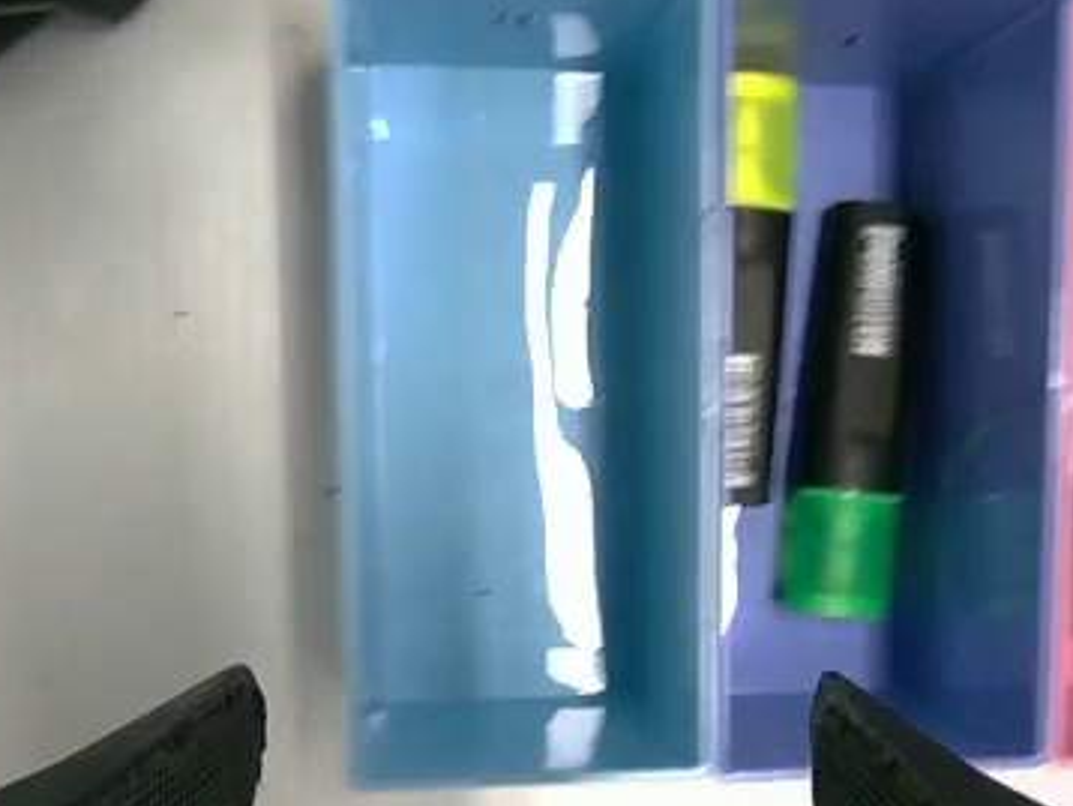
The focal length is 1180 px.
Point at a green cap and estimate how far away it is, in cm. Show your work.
Position in the image: (840, 555)
Edge pixels: (835, 614), (843, 492)
Apparent size = sqrt((843 - 835)**2 + (614 - 492)**2) = 122 px
Physical size ~ 3.1 cm
Distance = focal length * physical size / apparent size = 1180 * 3.1 / 122 = 30.0 cm
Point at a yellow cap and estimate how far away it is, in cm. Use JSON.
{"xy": [762, 142], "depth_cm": 28.2}
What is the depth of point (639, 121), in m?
0.28
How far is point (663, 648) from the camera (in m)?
0.27
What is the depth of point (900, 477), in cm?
29.9
